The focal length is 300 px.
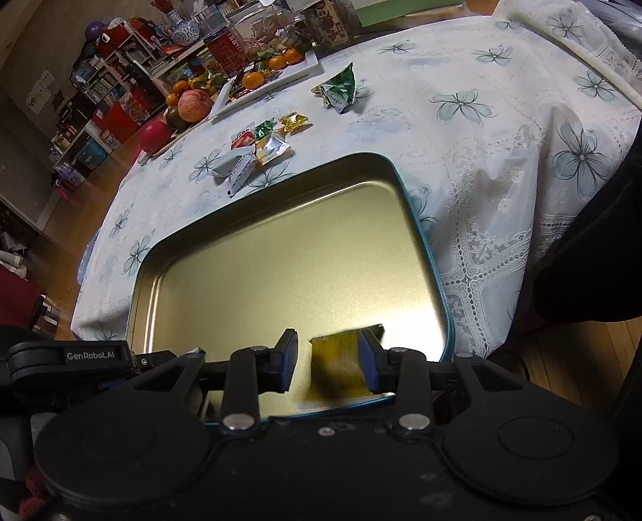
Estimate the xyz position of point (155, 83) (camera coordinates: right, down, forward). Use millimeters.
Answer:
(-1531, -1579, 1949)

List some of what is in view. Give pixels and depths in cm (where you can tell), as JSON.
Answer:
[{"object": "yellow-green packet", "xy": [337, 369]}, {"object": "white plate", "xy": [281, 78], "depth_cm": 47.6}]

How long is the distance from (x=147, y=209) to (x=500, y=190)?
540mm

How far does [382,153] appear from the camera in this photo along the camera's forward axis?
29.7 cm

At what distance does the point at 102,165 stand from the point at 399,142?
3.373 m

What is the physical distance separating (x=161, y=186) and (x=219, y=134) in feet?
0.488

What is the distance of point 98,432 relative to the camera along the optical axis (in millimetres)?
41

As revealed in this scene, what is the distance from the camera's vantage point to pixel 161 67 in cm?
187.4

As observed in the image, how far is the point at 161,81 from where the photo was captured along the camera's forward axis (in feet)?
6.379

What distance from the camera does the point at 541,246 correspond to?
0.236 m

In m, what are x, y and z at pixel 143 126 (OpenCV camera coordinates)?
(-1.786, -1.318, 2.251)

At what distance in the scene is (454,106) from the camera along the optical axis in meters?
0.278

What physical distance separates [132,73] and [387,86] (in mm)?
2958

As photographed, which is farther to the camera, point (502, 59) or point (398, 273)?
point (502, 59)

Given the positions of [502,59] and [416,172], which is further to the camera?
[502,59]

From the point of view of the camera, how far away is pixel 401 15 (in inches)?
17.78

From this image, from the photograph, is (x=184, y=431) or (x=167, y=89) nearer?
(x=184, y=431)

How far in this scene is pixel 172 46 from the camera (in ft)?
6.054
